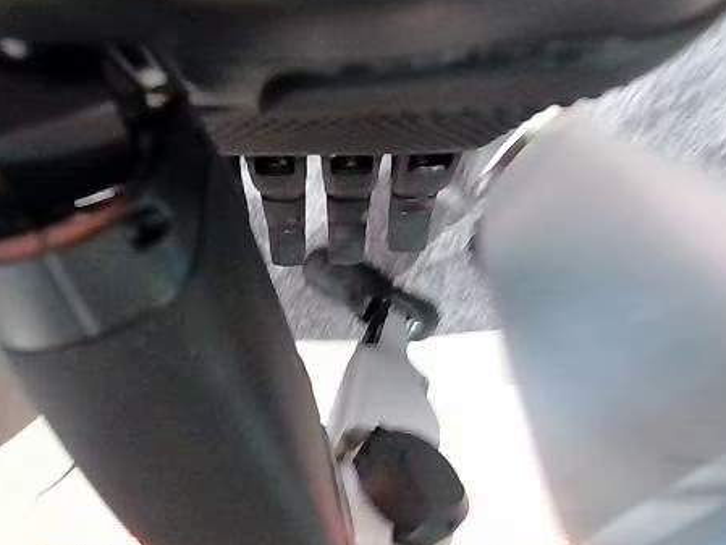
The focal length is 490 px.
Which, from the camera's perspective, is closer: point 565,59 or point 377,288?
point 565,59

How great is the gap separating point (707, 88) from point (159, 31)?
784 mm

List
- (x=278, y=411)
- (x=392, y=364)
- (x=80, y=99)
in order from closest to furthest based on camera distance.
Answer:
(x=80, y=99), (x=278, y=411), (x=392, y=364)

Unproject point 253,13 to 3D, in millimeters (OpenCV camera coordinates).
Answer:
(-11, -26, 50)

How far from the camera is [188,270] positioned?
0.058 metres

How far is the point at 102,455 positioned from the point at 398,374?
48.8 cm

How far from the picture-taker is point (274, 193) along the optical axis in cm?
13.8

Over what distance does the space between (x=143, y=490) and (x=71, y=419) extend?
16mm

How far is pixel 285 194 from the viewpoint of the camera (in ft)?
0.466

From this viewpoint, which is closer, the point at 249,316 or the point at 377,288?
the point at 249,316

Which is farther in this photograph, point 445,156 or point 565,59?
point 445,156

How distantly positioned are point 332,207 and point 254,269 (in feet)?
0.310

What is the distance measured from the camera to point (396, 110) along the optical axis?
6.4 centimetres

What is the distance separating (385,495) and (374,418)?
78 millimetres

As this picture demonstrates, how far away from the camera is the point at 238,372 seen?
0.220 ft

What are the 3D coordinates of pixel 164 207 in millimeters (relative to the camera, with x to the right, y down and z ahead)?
(-23, -8, 55)

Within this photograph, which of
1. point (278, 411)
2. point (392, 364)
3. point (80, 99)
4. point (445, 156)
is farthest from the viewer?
point (392, 364)

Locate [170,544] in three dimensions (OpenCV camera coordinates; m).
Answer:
(-0.031, 0.044, 0.075)

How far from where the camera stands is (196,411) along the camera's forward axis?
0.211 feet

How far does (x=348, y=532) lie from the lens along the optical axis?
0.101 m

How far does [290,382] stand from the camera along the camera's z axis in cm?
8.0

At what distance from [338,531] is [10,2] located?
0.312ft

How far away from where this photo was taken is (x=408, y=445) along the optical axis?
391 millimetres
